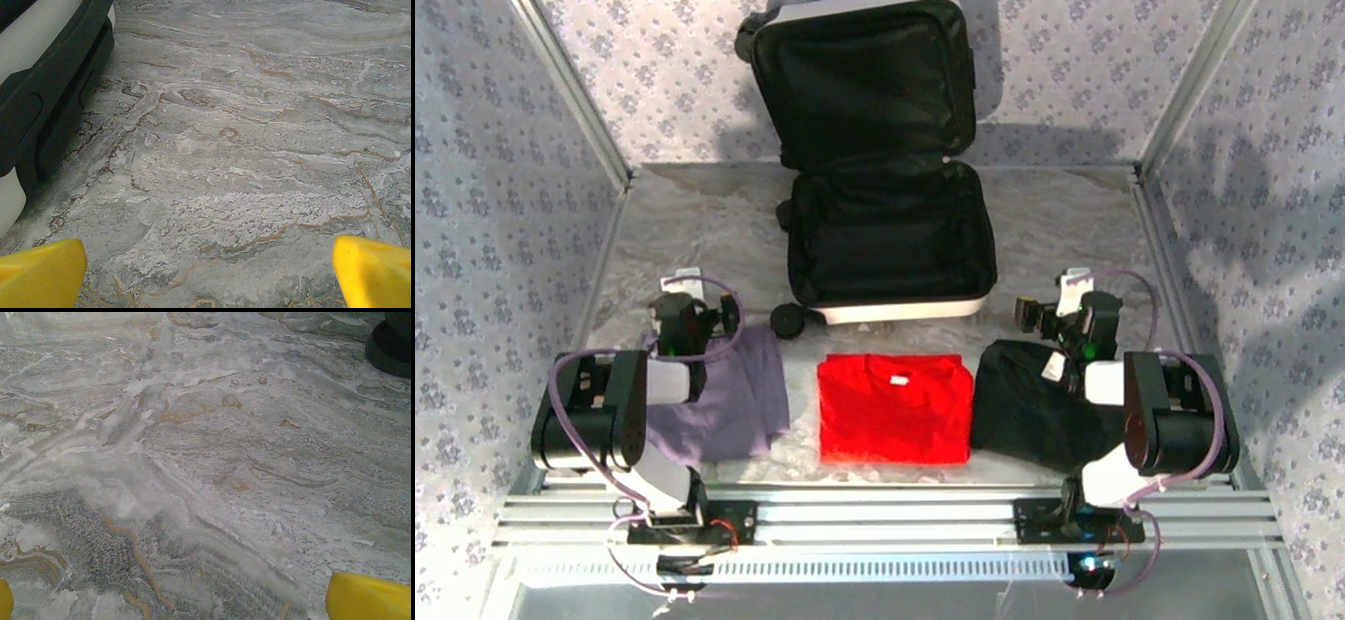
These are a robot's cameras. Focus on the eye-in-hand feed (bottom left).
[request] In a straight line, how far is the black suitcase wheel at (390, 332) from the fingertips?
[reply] The black suitcase wheel at (390, 332) is 0.245 m away.
